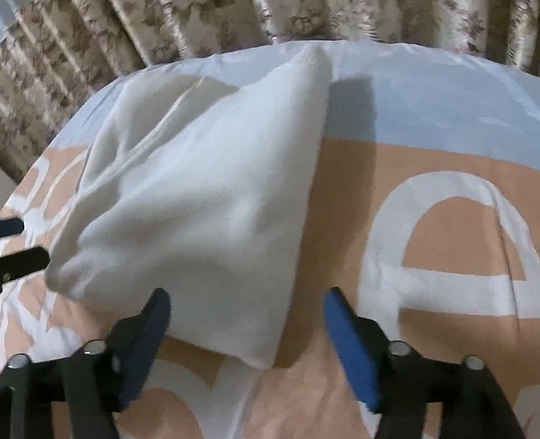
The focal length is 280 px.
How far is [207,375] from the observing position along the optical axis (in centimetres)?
14.7

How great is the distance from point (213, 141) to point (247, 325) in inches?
4.95

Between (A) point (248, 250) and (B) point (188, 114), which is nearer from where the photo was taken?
(A) point (248, 250)

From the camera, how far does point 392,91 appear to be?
26.9 cm

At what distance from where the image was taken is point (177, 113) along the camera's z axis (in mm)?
235

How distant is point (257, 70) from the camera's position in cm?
35.6

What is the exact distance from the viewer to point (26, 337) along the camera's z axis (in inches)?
7.15

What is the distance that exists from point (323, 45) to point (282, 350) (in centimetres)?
40.7

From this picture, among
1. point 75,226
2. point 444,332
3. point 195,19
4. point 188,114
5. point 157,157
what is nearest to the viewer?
point 444,332

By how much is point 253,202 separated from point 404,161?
0.139m

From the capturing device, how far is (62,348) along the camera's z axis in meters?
0.172

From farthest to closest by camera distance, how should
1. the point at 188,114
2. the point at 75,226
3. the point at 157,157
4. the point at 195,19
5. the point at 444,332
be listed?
the point at 195,19, the point at 188,114, the point at 157,157, the point at 75,226, the point at 444,332

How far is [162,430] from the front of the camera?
0.412ft

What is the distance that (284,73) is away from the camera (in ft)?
0.756

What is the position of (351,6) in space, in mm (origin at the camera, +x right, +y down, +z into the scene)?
(177, -432, 440)

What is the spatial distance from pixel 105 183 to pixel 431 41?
68.1 centimetres

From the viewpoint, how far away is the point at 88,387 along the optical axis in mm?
51

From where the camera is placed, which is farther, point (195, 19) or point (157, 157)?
point (195, 19)

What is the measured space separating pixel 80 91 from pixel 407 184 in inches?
43.74

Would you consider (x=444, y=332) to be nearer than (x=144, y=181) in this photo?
Yes

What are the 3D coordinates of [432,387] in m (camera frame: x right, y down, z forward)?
(0.047, 0.047, 0.060)

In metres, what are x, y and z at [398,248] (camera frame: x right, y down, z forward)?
(0.083, 0.018, 0.169)

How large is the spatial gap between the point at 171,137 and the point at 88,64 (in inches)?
32.21
